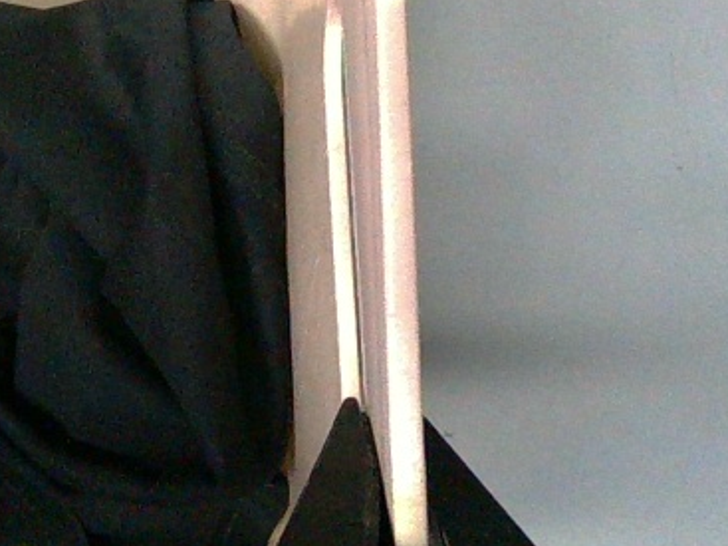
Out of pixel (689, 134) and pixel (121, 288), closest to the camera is pixel (121, 288).
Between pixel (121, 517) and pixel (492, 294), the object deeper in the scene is pixel (492, 294).
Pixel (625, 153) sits 38 centimeters from the camera.
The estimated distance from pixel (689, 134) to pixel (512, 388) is 15 centimeters.
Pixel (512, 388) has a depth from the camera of 36 centimeters.
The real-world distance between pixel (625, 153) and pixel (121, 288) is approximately 27 centimeters.
